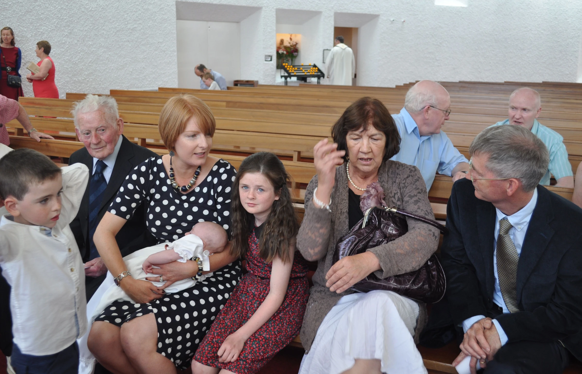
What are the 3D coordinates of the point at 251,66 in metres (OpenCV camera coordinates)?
(-0.94, -2.87, 11.27)

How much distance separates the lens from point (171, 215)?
1.91 m

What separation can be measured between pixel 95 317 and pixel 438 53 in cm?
1222

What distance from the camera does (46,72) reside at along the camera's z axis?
21.5 ft

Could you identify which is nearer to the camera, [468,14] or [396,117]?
[396,117]

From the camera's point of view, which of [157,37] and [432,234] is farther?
[157,37]

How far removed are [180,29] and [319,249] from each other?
9.97m

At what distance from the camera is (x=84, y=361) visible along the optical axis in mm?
1715

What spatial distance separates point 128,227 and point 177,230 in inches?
12.5

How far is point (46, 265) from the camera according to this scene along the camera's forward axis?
1387 millimetres

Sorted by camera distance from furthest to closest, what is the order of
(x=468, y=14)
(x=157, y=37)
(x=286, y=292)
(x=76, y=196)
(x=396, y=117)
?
(x=468, y=14) > (x=157, y=37) > (x=396, y=117) > (x=286, y=292) > (x=76, y=196)

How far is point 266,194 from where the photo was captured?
177 cm

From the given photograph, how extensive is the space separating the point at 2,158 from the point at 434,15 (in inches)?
484

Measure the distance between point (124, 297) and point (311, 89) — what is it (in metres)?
5.83

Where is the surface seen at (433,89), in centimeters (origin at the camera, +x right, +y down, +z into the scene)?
(85, -58, 279)

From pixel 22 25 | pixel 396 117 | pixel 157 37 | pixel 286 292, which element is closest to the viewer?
pixel 286 292

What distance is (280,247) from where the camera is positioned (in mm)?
1747

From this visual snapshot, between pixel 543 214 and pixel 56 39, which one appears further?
pixel 56 39

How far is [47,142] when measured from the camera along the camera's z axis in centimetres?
304

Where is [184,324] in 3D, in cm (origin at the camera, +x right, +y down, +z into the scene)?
(-39, 50, 172)

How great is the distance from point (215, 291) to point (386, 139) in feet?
2.92

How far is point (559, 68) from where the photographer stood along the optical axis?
13008mm

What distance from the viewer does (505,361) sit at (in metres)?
1.47
